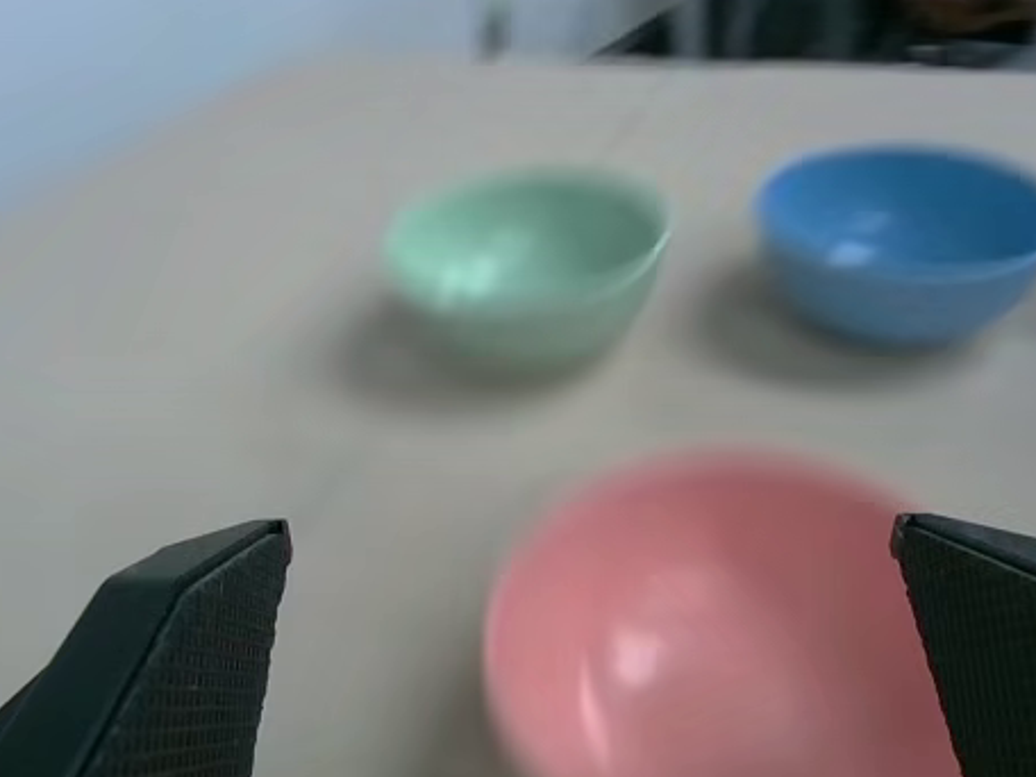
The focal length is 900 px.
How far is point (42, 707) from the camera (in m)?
0.063
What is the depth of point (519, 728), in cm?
22.7
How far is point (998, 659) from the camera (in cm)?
8.2
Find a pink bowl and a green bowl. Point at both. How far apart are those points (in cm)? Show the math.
Pink bowl: pixel (709, 691), depth ≈ 26.8 cm
Green bowl: pixel (528, 266), depth ≈ 45.2 cm
Gap in the image plane ≈ 17.6 cm
Depth gap = 45.2 - 26.8 = 18.4 cm
Distance = √(gap in the image plane² + depth gap²) = √(17.6² + 18.4²) = 25.5 cm
